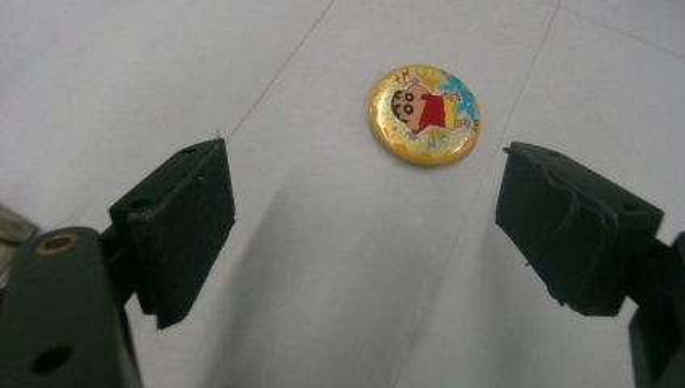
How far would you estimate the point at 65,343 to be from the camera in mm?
46

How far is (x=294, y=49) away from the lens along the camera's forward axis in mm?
149

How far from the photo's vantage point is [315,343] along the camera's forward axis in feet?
0.363

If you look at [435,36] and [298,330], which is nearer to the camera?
[298,330]

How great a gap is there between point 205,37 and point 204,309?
0.111m

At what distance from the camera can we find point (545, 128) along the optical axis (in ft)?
0.461

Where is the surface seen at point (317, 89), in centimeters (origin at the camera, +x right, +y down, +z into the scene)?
(-1.0, -4.2, 14.2)

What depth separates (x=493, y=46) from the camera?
0.154 meters

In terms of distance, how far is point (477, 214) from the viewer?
5.00 inches

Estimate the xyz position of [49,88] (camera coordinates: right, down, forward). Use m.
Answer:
(-0.116, -0.042, 0.138)

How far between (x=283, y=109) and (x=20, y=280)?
99 mm

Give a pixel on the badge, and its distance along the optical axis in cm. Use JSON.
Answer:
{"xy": [424, 115], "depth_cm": 13.3}

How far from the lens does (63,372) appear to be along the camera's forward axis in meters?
0.042

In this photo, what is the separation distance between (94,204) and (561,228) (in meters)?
0.144

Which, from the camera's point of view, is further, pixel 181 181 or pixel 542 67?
pixel 542 67

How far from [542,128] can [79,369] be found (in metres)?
0.157

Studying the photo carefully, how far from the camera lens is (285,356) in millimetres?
109

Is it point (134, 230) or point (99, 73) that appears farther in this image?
point (99, 73)
